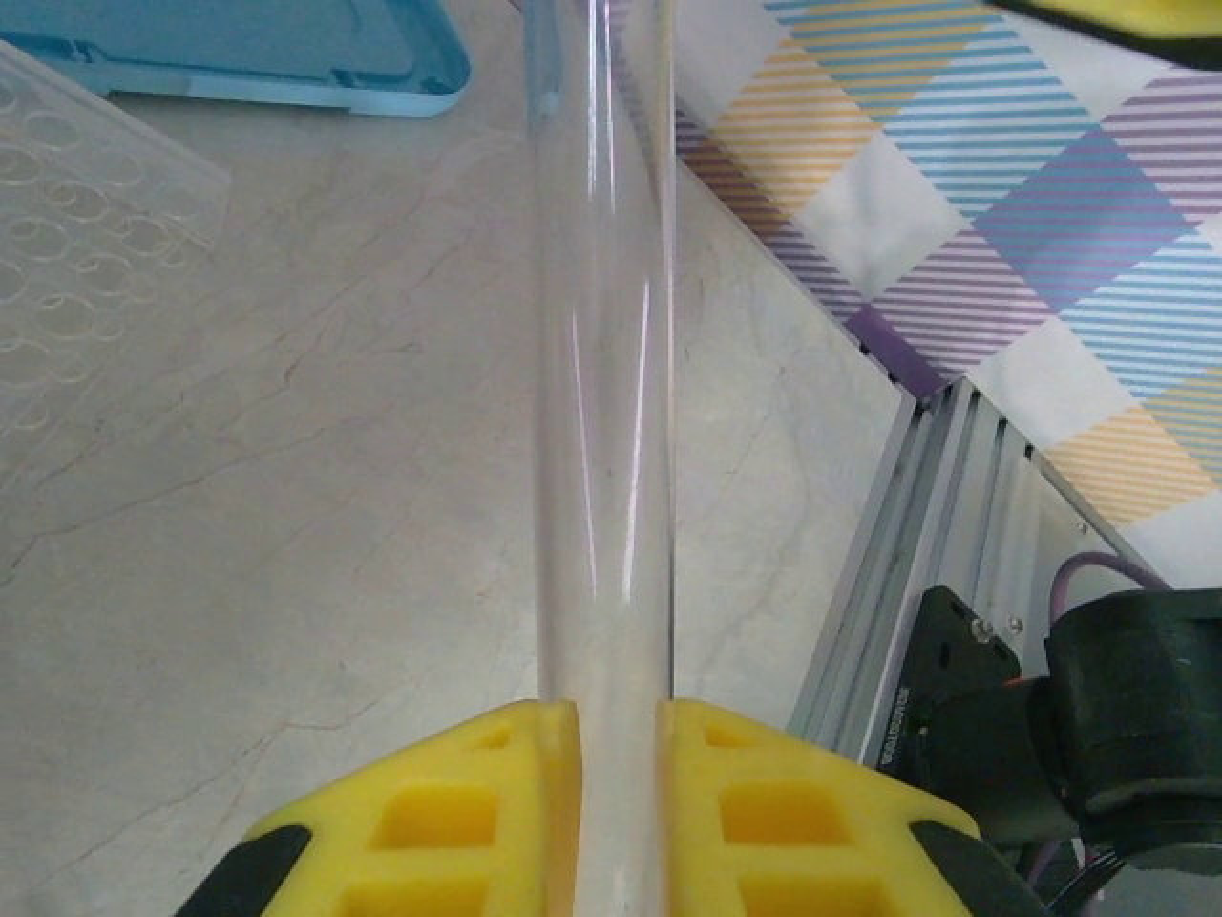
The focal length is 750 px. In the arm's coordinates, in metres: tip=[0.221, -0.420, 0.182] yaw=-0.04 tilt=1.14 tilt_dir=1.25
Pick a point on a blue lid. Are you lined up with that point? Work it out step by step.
Blue lid: at (358, 56)
Where the gripper would land, going straight down: (299, 872)
Gap right in the picture: about -0.054 m, after correcting for the viewing angle (in raw pixels, the point is right of the landing spot)
Gap up in the picture: about 0.341 m
Picture right, in the arm's axes = (cos(yaw), sin(yaw)) = (cos(-0.04), sin(-0.04)) = (0.999, -0.040)
Picture up, in the arm's axes = (-sin(yaw), cos(yaw)) = (0.040, 0.999)
Move = gap right * picture right + gap up * picture up = -0.054 * (0.999, -0.040) + 0.341 * (0.040, 0.999) = (-0.040, 0.343) m
Target = tip + move = (0.221, -0.420) + (-0.040, 0.343) = (0.181, -0.077) m
Length of the move = sqrt((-0.040)^2 + 0.343^2) = 0.345 m
Lined up (within 0.02 m)? 0.345 >= 0.02, so no
